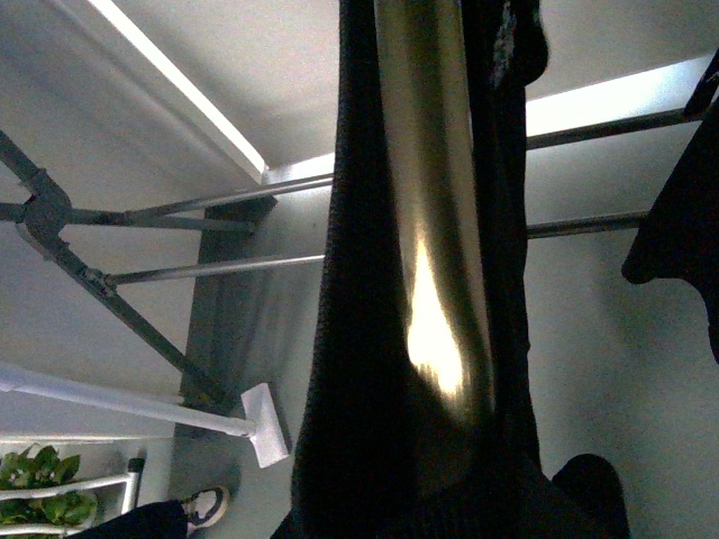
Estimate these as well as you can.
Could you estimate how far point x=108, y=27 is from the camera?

Around 41.7 inches

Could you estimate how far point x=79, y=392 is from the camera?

Around 36.4 inches

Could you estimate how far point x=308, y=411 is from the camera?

Around 3.2 inches

